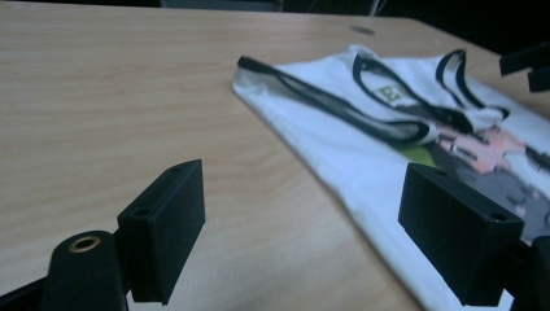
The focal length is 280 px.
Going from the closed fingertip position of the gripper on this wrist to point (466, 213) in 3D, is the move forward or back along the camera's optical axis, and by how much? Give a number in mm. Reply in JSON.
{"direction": "back", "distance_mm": 42}

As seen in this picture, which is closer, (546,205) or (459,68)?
(546,205)

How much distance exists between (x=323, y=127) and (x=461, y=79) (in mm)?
247

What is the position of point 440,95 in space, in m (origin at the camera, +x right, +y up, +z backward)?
(0.200, 0.072, -0.335)

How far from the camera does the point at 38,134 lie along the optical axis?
18.0 centimetres

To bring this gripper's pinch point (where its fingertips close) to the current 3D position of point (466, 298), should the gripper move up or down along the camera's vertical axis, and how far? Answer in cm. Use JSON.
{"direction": "down", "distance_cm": 2.9}

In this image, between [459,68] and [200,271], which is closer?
[200,271]

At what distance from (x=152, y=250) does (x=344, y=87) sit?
0.885 ft

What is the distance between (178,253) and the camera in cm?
7.9

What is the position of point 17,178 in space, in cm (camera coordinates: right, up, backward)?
(-14.0, -1.2, -15.2)

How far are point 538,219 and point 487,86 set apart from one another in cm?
27.9

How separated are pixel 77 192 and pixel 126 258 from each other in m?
0.112

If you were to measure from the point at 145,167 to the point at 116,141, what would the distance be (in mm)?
33

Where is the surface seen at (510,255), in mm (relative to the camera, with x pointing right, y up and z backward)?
(55, -23, -65)

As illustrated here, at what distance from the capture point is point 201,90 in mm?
257

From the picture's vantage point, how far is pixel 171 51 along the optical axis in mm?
309

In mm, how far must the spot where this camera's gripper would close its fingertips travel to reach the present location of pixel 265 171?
78

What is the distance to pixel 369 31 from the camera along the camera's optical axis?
52.0cm

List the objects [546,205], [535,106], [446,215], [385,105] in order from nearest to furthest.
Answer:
[446,215] < [546,205] < [385,105] < [535,106]

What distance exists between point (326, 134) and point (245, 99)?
0.078 m

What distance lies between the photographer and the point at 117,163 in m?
0.172

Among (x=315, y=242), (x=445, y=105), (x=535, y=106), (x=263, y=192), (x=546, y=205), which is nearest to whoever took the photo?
(x=315, y=242)

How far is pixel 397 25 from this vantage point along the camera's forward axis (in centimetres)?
60.5

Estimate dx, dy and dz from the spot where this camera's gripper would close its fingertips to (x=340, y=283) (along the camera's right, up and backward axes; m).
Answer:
(0.022, -0.057, -0.026)

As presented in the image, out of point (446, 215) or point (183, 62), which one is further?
point (183, 62)

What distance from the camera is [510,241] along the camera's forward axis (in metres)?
0.064

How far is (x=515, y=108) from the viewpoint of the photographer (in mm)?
339
